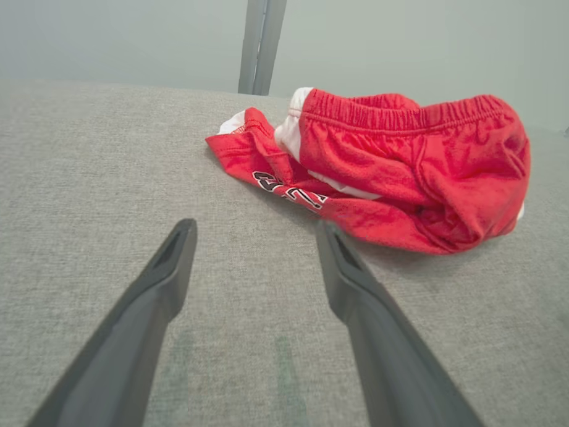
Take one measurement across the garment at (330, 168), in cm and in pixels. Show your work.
Physical size ≈ 19.2 cm
Opposite edges: (221, 164), (528, 178)
Apparent size = √((528 − 221)² + (178 − 164)²) = 307 px
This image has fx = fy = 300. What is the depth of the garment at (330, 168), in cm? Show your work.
Depth = focal length × physical size ÷ apparent size = 300 × 19.2 ÷ 307 = 18.8 cm
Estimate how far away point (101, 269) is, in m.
0.158
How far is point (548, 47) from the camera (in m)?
0.693
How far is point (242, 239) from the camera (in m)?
0.186
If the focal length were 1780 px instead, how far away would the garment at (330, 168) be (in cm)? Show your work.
Depth = focal length × physical size ÷ apparent size = 1780 × 19.2 ÷ 307 = 111.3 cm
